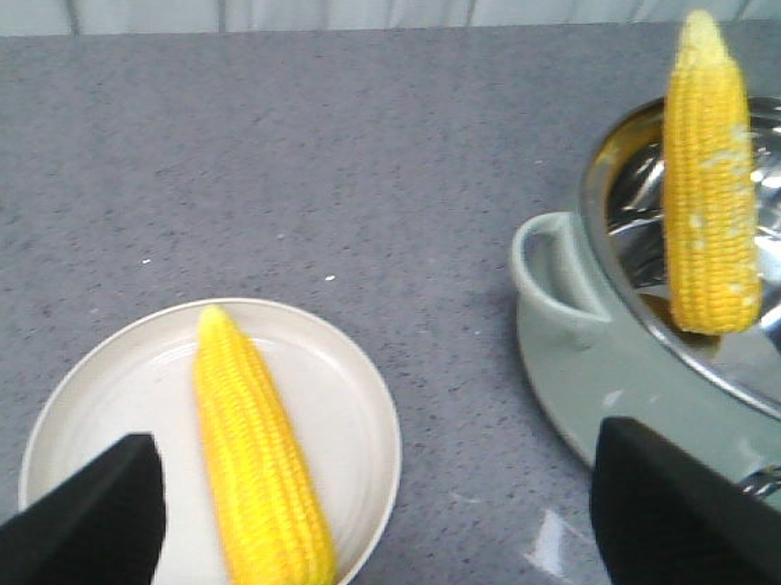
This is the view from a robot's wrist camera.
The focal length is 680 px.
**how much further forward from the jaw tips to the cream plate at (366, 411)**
~9.6 in

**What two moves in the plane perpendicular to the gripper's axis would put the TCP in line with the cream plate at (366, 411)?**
0.1 in left and 5.3 in down

